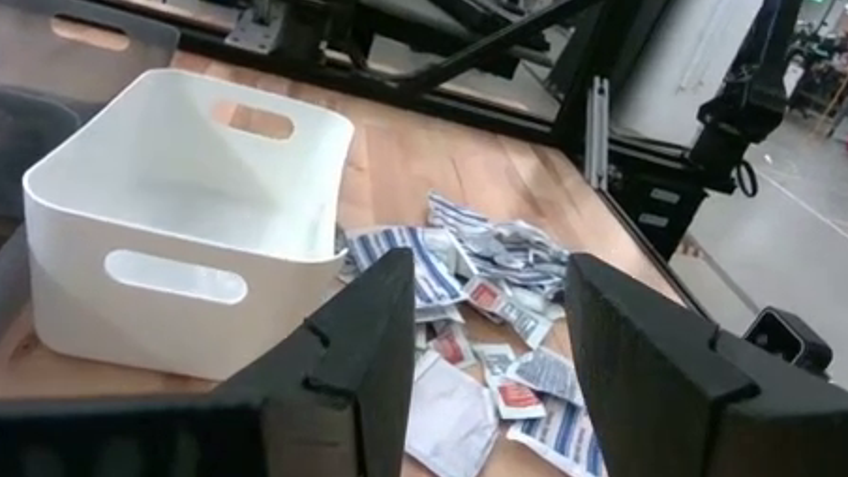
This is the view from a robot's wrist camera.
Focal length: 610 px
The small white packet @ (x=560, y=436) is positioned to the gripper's right.
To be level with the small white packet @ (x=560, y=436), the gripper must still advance 165 millimetres.
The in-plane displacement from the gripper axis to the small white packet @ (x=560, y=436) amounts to 53 millimetres right and 193 millimetres down.
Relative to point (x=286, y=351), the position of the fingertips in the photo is higher.
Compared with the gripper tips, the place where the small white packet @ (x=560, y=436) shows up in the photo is lower.
